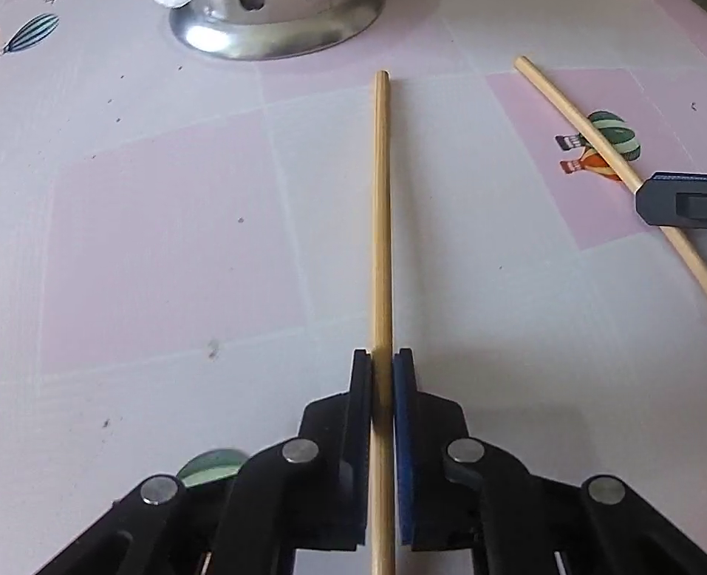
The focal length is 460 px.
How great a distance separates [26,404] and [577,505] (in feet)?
0.540

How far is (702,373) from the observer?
0.135m

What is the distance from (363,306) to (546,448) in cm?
7.5

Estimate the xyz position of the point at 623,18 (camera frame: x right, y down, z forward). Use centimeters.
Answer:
(18.0, -17.8, 22.4)

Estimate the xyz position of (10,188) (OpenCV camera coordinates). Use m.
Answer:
(-0.160, -0.042, 0.162)

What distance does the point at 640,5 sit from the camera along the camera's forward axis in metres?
0.236

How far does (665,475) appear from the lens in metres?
0.121

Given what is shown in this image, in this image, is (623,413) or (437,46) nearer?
(623,413)

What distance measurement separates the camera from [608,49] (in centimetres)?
20.7

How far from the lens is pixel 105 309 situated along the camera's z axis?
142 mm

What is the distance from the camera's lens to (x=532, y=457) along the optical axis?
0.127 m

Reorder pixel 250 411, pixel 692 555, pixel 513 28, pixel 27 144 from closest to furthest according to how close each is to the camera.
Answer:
1. pixel 692 555
2. pixel 250 411
3. pixel 27 144
4. pixel 513 28

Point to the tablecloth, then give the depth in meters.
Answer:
[121, 225], 0.155 meters

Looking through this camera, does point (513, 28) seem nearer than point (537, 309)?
No

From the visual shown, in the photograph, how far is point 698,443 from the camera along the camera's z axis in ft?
0.409

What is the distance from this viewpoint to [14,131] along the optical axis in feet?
0.574

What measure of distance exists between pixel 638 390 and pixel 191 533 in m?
0.144

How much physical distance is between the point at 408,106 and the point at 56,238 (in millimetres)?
156
